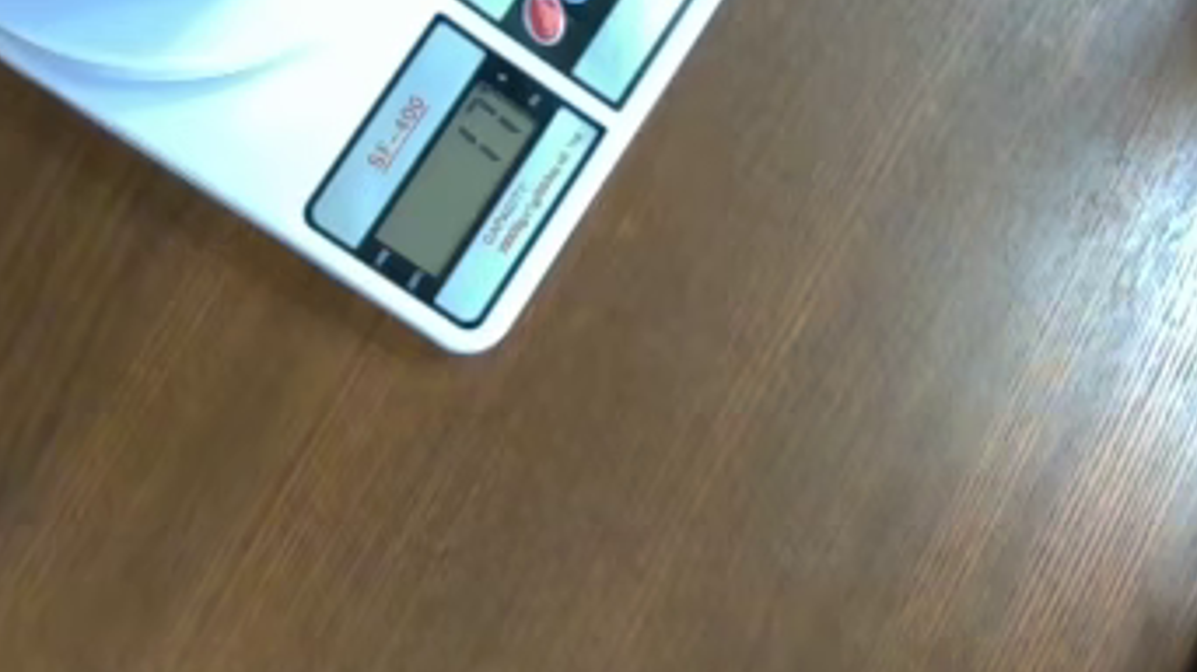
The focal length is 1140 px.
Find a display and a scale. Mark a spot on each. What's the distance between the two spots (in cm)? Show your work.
Display: pixel (484, 141), depth ≈ 30.8 cm
Scale: pixel (390, 78), depth ≈ 30.4 cm
Difference across the image ≈ 3.0 cm
Depth difference = 30.8 - 30.4 = 0.4 cm
Total distance = sqrt(difference across the image^2 + depth difference^2) = sqrt(3.0^2 + 0.4^2) = 3.0 cm
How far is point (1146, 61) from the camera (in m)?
0.34
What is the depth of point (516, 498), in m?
0.32
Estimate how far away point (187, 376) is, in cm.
31.5
